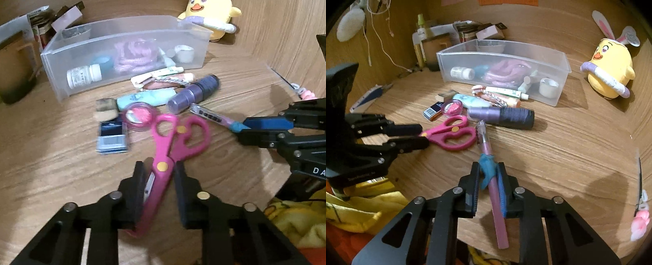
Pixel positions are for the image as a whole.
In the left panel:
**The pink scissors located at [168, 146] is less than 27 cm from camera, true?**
yes

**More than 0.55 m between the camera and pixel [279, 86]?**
no

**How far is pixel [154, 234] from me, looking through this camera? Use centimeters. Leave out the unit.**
9.8

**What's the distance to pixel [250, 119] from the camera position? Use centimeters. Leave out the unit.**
15.3

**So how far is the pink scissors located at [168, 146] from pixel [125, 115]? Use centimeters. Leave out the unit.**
5.6

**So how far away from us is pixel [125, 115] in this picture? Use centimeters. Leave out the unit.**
15.9

